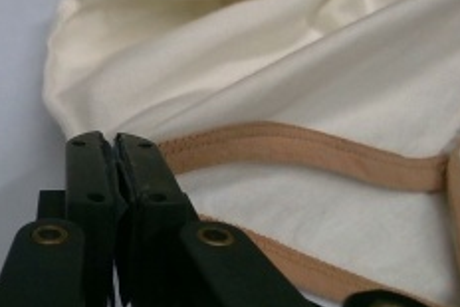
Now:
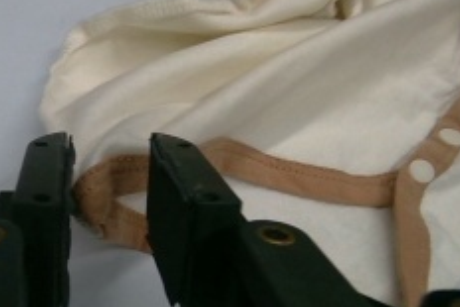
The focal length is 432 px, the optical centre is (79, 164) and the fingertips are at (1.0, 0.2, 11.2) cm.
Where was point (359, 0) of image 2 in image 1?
out of view
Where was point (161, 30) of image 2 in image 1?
out of view
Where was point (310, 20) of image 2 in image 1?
out of view
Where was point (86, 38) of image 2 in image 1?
[79, 6]
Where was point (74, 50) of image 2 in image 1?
[67, 20]
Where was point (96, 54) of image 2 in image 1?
[92, 24]
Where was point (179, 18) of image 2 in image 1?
out of view
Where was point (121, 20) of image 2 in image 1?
out of view
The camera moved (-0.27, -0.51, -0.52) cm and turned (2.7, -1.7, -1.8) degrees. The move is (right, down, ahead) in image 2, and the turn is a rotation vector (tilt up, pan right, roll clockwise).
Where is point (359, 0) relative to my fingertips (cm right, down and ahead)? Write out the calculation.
Match in image 1: out of view, so can't triangulate
Depth by eye ~ 18.6 cm
Right of the camera = (x - centre x) * depth / focal length = (359 - 79) * 18.6 / 432 = 12.1 cm
Down from the camera = (y - centre y) * depth / focal length = (0 - 164) * 18.6 / 432 = -7.1 cm
From the fingertips = (right, down, depth) - fingertips = (12.1, -7.1, 18.6) - (1.0, 0.2, 11.2) = (11.1, -7.3, 7.4) cm
Between the fingers? no
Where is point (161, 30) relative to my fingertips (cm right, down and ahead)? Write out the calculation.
Match in image 1: out of view, so can't triangulate
Depth by eye ~ 16.0 cm
Right of the camera = (x - centre x) * depth / focal length = (161 - 79) * 16.0 / 432 = 3.0 cm
Down from the camera = (y - centre y) * depth / focal length = (30 - 164) * 16.0 / 432 = -5.0 cm
From the fingertips = (right, down, depth) - fingertips = (3.0, -5.0, 16.0) - (1.0, 0.2, 11.2) = (2.0, -5.2, 4.8) cm
Between the fingers? no
